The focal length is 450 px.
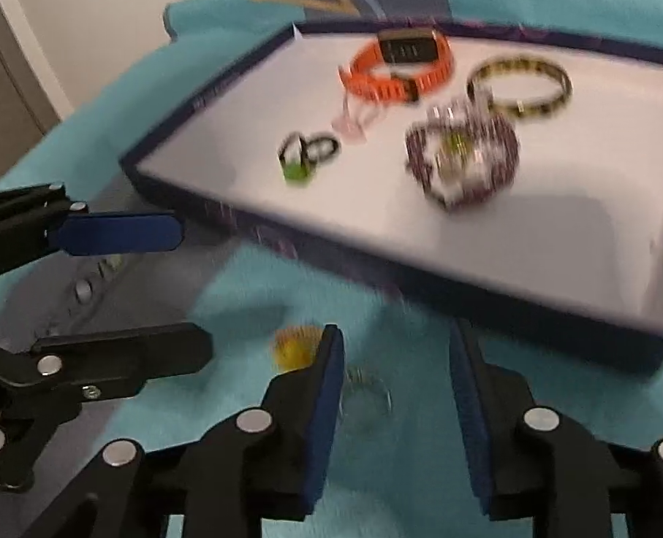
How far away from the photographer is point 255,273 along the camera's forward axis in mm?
203

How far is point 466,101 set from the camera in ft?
0.756

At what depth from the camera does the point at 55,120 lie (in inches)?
47.75

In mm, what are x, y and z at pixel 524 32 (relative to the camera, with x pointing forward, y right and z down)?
(224, 113, -142)

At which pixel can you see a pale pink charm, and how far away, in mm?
(356, 120), 251 mm

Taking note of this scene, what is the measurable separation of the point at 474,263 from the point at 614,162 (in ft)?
0.294

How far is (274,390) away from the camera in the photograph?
0.321 feet

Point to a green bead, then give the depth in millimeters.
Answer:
(305, 156), 233 millimeters

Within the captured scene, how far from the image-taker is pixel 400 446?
136 mm

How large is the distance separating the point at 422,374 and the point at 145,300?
144 millimetres

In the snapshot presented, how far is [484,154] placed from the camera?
190 millimetres

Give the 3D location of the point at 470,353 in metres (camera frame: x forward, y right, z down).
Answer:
(0.102, 0.033, 0.021)

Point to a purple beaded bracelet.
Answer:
[461, 160]

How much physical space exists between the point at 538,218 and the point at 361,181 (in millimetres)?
89

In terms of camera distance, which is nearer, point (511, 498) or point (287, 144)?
point (511, 498)

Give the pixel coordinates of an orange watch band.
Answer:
(397, 68)

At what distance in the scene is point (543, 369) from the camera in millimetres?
134

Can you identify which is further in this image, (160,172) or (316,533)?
(160,172)

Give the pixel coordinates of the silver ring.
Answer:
(367, 397)

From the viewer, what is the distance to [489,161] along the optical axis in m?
0.189

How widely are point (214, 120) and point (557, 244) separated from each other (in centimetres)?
23.7

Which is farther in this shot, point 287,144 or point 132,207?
point 132,207
